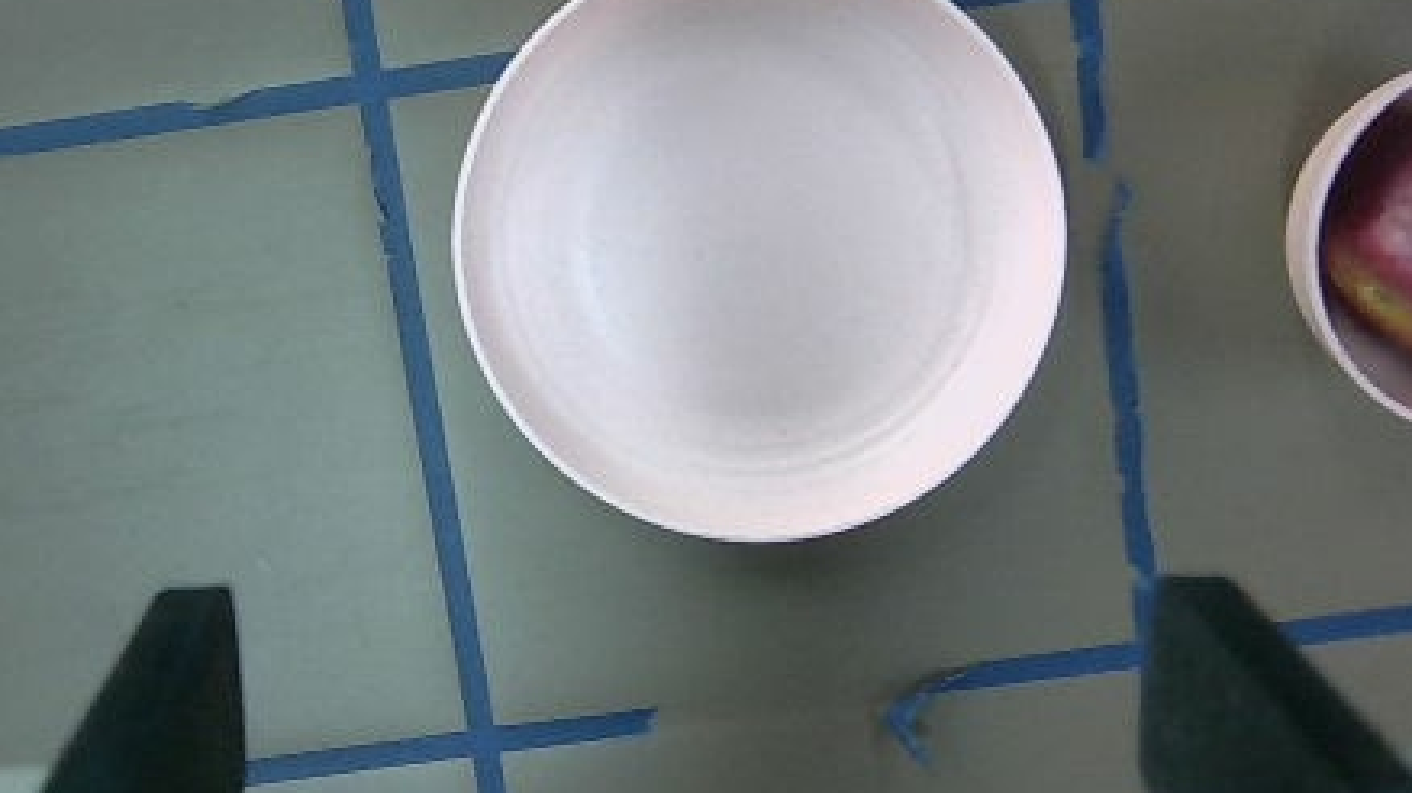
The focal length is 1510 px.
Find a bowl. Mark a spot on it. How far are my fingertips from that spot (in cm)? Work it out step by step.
Where the fingertips would meet: pixel (689, 621), depth ≈ 15.9 cm
Bowl: pixel (759, 198), depth ≈ 50.5 cm
Forward = object depth − fingertip depth = 50.5 − 15.9 = 34.6 cm
Right of the fingertips ≈ 4.8 cm
Down from the fingertips ≈ -5.8 cm
Total distance = √(forward² + right² + down²) = √(34.6² + 4.8² + (-5.8)²) = 35.4 cm
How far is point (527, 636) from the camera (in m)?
0.537
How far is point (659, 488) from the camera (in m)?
0.506
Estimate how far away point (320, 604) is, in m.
0.537
